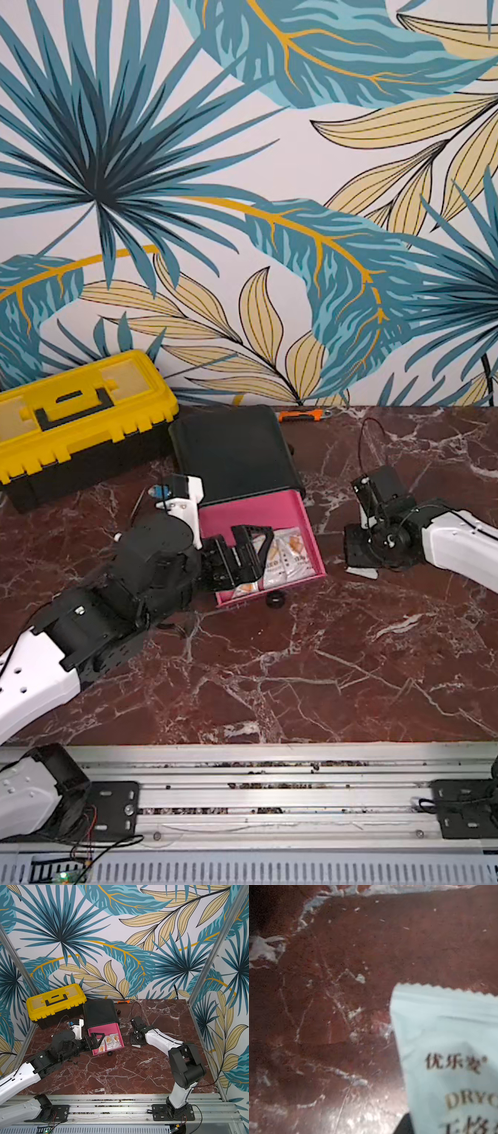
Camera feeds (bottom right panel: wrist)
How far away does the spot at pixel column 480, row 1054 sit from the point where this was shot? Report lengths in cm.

8.6cm

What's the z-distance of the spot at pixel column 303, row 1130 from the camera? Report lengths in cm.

18.9cm

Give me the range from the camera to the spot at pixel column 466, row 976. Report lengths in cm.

13.9cm

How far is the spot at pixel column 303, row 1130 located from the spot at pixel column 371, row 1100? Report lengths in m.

0.039m

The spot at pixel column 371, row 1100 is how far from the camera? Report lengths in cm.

17.1cm

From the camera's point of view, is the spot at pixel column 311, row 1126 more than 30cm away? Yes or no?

no

